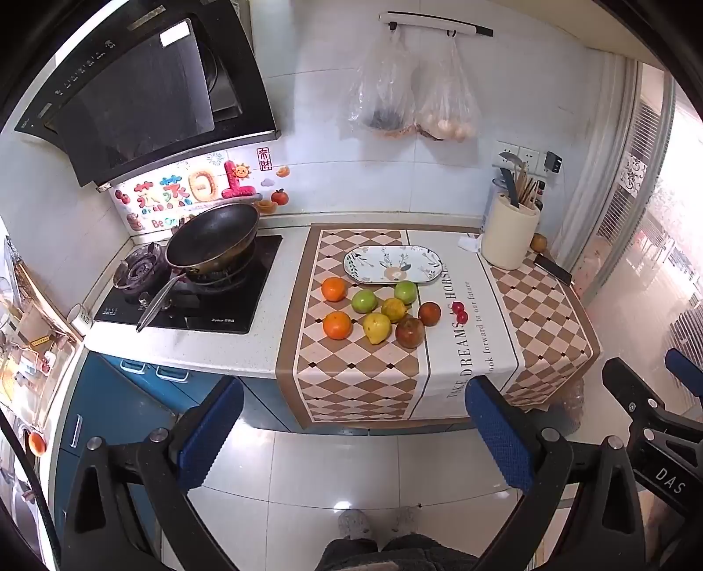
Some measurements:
The vector from the empty plate at x=393, y=265 to the fruit at x=377, y=329 has a length of 258 millimetres.
From the image, the width of the fruit at x=377, y=329 is estimated at 63 millimetres.
Measured end to end, the empty plate at x=393, y=265 is approximately 291 millimetres.
From the camera's viewpoint, the closer of the empty plate at x=393, y=265 and the kitchen bench at x=246, y=352 is the kitchen bench.
